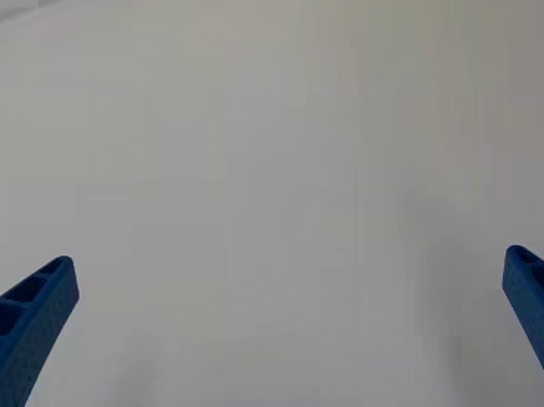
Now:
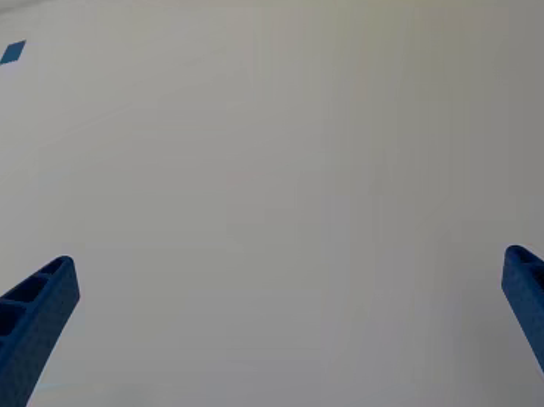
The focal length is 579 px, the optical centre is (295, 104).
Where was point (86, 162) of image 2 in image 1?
[66, 223]
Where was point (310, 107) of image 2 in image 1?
[335, 135]
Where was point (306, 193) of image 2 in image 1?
[344, 257]
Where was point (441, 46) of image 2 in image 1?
[488, 42]
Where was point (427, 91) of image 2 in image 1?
[480, 105]
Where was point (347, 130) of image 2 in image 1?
[386, 164]
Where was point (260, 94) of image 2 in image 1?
[271, 120]
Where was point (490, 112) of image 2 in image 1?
out of view
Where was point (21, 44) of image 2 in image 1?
out of view
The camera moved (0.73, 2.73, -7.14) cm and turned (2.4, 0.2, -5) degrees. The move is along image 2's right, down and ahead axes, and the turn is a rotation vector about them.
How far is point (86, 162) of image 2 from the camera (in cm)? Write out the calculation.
Match in image 1: (66, 223)
Lens distortion: small
Corrected for the turn = (66, 223) rotated by (-2.4, -0.2, 5) degrees = (51, 228)
Disparity in y = 228 − 162 = 66 px
Pixels from centre = 228 − 104 = 124 px
Depth = (focal length × move down − pixels from centre × move ahead) ÷ disparity = (579 × 2.73 − 124 × (-7.14)) ÷ 66 = (1580.67 − (-885.36)) ÷ 66 = 2466.03 ÷ 66 = 37.4 cm
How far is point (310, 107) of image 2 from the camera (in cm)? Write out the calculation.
Match in image 1: (335, 135)
Lens distortion: small
Corrected for the turn = (335, 135) rotated by (-2.4, -0.2, 5) degrees = (329, 163)
Disparity in y = 163 − 107 = 56 px
Pixels from centre = 163 − 104 = 59 px
Depth = (focal length × move down − pixels from centre × move ahead) ÷ disparity = (579 × 2.73 − 59 × (-7.14)) ÷ 56 = (1580.67 − (-421.26)) ÷ 56 = 2001.93 ÷ 56 = 35.7 cm
